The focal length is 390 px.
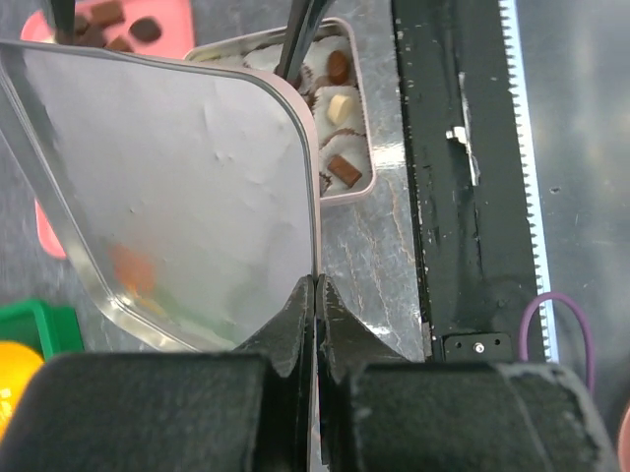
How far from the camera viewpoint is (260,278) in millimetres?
165

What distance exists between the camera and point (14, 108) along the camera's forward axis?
0.653 ft

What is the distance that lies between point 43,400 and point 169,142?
0.448 ft

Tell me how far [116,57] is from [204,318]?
134 mm

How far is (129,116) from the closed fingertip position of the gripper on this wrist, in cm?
10.2

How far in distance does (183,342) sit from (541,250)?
364 millimetres

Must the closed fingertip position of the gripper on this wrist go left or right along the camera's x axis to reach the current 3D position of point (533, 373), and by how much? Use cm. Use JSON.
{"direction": "right", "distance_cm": 2.0}

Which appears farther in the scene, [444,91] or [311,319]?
[444,91]

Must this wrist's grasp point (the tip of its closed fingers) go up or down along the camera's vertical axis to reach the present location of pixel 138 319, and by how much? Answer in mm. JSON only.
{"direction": "down", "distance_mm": 37}

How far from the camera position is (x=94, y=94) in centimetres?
15.9

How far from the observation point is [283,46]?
0.569ft

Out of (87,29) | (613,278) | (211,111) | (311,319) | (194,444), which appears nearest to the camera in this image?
(194,444)

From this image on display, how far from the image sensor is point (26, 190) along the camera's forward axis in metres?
0.481

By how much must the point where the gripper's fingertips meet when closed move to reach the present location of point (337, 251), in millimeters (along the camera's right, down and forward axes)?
(20, -3, 285)

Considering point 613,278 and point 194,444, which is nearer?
point 194,444

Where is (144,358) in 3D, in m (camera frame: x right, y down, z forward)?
(-0.016, 0.011, 0.034)

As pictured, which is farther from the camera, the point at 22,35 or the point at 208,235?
the point at 22,35

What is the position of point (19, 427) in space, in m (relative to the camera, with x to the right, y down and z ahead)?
(-0.024, 0.015, 0.031)

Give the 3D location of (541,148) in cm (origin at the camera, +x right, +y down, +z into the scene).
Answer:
(23.7, -9.4, 40.9)

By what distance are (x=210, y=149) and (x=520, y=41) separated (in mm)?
417

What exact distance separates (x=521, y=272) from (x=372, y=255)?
6.22 inches

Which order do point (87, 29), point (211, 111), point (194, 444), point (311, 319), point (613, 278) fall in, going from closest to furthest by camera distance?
point (194, 444), point (311, 319), point (211, 111), point (613, 278), point (87, 29)

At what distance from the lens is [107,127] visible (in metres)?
0.168

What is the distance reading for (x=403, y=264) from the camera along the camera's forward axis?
0.426 m

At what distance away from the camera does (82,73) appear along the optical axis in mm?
155

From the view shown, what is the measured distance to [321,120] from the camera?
1.372 ft

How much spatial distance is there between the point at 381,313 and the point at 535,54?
1.074 ft
